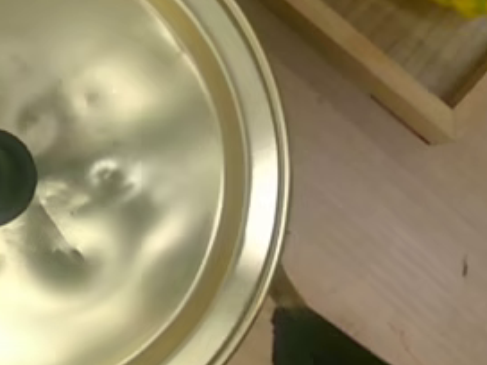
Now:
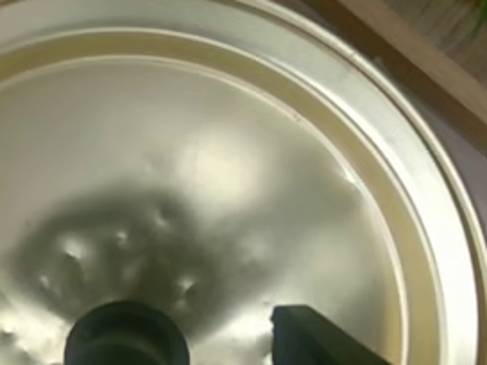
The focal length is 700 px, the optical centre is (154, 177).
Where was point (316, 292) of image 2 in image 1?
[145, 132]
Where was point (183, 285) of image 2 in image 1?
[38, 121]
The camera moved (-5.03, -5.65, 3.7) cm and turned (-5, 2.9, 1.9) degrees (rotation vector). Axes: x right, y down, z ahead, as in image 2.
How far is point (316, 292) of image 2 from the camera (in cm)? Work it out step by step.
Match in image 1: (145, 132)
Lens distortion: small
Corrected for the turn = (145, 132) rotated by (5, -2.9, -1.9) degrees = (107, 71)
Shift in y = 71 - 292 = -221 px
Pixels from centre = 71 - 177 = -106 px
Depth = (focal length * move down - pixels from centre * move ahead) / shift = (700 * (-5.65) - (-106) * 3.7) / (-221) = (-3955 - (-392.2)) / (-221) = -3562.8 / (-221) = 16.1 cm
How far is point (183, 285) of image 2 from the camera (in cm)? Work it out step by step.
Match in image 1: (38, 121)
Lens distortion: small
Corrected for the turn = (38, 121) rotated by (5, -2.9, -1.9) degrees = (-3, 63)
Shift in y = 63 - 285 = -222 px
Pixels from centre = 63 - 177 = -114 px
Depth = (focal length * move down - pixels from centre * move ahead) / shift = (700 * (-5.65) - (-114) * 3.7) / (-222) = (-3955 - (-421.8)) / (-222) = -3533.2 / (-222) = 15.9 cm
